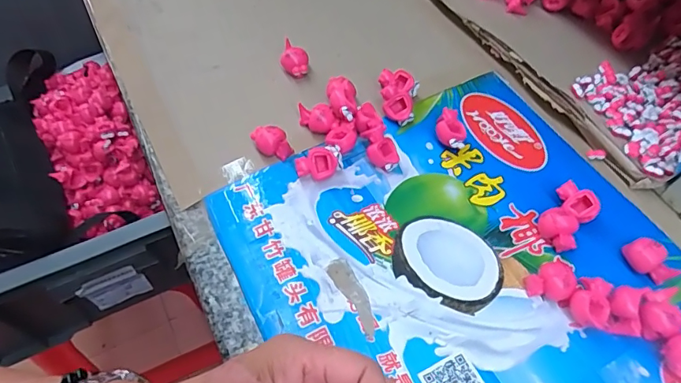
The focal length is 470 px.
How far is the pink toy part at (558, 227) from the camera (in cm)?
34.6
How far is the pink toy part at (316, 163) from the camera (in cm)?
37.2
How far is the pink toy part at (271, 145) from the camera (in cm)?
38.4
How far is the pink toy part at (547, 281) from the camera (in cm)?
32.2
